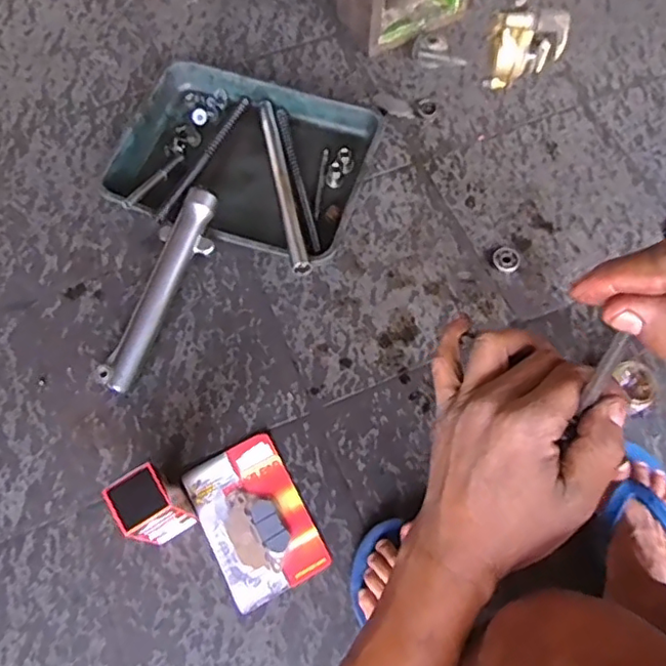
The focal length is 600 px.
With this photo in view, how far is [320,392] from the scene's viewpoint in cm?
77.3

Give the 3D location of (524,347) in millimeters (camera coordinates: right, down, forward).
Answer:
(113, 9, 358)

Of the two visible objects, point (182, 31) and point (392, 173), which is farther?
point (182, 31)

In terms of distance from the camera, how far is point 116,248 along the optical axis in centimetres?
85.2

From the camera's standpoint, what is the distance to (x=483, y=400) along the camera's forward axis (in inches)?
12.85

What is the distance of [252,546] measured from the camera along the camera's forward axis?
2.272 ft

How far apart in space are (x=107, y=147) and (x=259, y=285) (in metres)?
0.335

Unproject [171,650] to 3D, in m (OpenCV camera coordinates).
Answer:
(-0.176, 0.345, 0.658)

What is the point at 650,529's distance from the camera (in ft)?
2.129

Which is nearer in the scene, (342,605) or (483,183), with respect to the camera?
(342,605)

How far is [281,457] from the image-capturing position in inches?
28.99

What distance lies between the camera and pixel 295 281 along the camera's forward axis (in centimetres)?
83.1

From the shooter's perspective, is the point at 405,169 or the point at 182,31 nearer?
the point at 405,169

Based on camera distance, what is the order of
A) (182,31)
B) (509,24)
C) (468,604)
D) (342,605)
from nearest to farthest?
(468,604) → (509,24) → (342,605) → (182,31)

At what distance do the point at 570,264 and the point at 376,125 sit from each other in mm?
343

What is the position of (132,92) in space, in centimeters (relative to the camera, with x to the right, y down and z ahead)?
(-31.9, -38.3, 96.2)

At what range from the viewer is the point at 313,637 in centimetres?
66.5

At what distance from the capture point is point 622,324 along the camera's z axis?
0.249 meters

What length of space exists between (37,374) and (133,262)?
19.6 cm

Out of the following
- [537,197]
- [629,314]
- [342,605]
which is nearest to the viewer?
[629,314]

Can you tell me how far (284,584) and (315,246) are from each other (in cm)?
42.3

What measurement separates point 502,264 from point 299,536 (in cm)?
45.1

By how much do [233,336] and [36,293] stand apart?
0.277m
